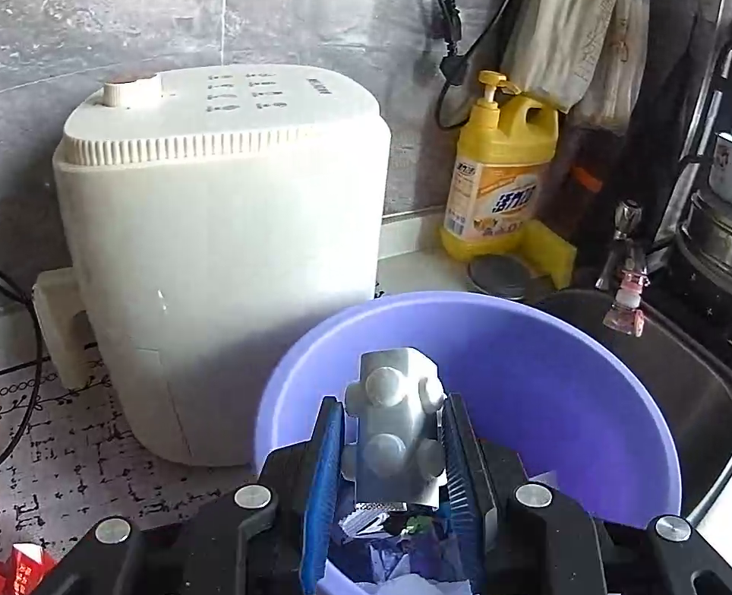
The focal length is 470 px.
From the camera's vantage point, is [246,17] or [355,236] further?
[246,17]

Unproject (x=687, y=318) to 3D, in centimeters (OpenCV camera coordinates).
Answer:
(42.5, 2.8, 51.4)

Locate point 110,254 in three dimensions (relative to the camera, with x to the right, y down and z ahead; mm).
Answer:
(-130, -21, 211)

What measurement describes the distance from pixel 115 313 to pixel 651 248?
2.118 ft

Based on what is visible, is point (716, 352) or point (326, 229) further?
point (716, 352)

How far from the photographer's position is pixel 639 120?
0.550 m

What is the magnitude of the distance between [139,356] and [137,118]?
0.133 meters

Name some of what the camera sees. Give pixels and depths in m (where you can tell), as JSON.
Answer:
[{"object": "silver pill blister pack", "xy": [394, 425], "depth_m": 0.113}, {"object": "white air fryer", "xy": [223, 262], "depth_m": 0.228}, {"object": "purple trash bin", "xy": [588, 368], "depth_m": 0.237}, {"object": "red wrapper", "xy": [18, 570]}]

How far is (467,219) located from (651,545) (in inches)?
20.15

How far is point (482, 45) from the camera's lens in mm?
486

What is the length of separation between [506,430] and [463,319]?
0.276 feet

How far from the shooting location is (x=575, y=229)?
643mm

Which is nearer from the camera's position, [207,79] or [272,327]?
[272,327]

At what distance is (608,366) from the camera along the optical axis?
0.743 feet

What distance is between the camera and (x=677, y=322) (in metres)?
0.524

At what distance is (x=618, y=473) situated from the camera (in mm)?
205

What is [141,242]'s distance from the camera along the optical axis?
0.209 m

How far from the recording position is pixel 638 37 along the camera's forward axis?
47.7cm
